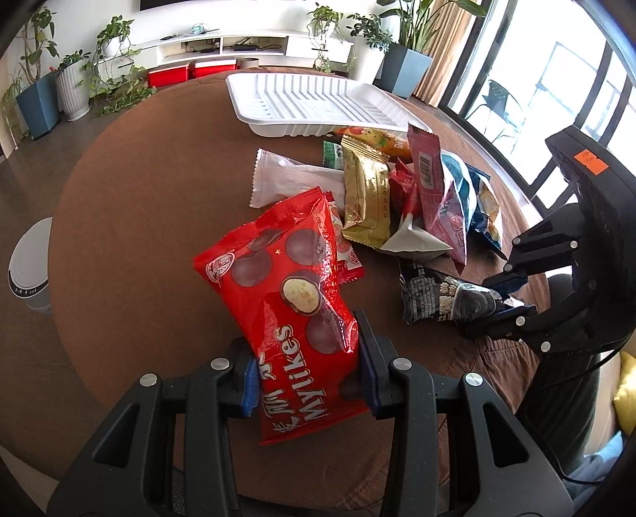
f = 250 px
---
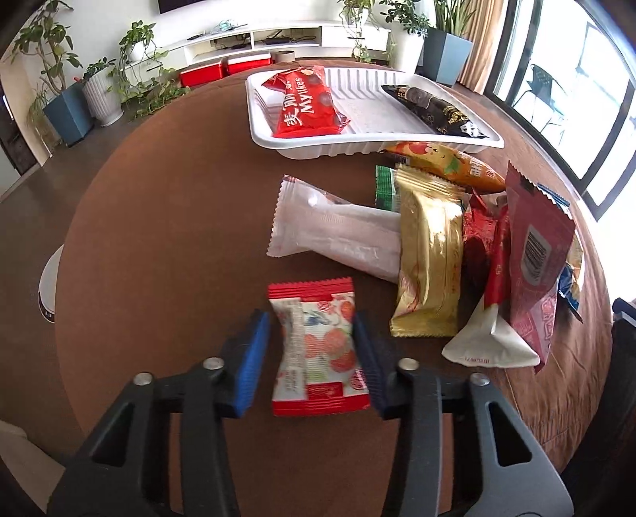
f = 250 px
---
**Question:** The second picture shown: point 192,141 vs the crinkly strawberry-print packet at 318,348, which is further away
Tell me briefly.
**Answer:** Point 192,141 is farther.

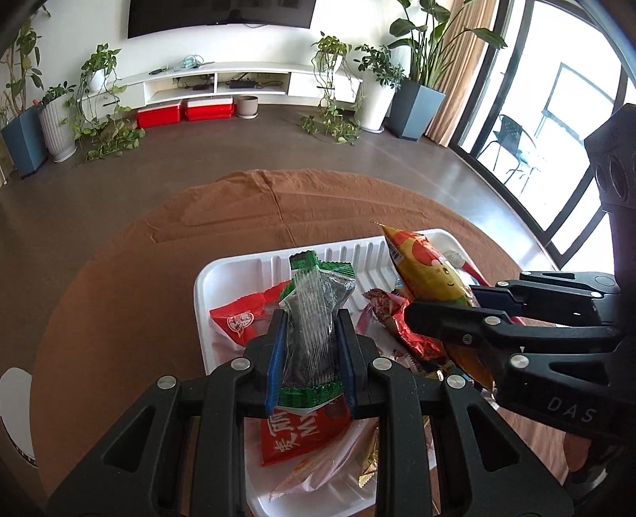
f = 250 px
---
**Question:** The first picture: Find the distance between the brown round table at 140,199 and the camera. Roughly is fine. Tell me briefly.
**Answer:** Estimated at 7 inches.

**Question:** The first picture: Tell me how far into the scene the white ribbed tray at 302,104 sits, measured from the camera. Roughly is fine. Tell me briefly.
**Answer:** About 13 inches from the camera.

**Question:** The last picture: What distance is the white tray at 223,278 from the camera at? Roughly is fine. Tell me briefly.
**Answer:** Estimated at 7 inches.

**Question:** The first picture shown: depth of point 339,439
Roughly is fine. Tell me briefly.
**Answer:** Looks like 4 inches.

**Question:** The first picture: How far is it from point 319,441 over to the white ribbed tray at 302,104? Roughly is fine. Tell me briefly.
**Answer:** They're about 16 inches apart.

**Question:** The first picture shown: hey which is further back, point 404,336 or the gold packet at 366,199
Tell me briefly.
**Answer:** Farther: the gold packet at 366,199

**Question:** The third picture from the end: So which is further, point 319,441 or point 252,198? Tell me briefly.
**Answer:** Point 252,198 is further.

